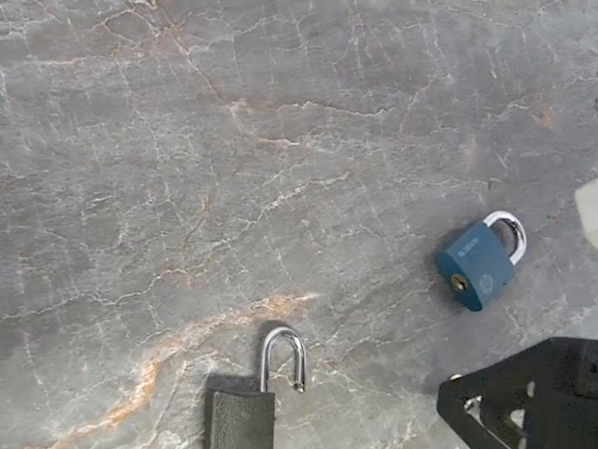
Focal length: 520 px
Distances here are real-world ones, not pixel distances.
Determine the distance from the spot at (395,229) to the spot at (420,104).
8.1 cm
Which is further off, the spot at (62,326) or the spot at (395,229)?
the spot at (395,229)
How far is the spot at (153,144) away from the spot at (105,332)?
9.0 cm
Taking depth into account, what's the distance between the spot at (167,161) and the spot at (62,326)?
9.1 cm
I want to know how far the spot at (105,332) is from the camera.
22.1 cm
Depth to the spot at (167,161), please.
25.6 cm
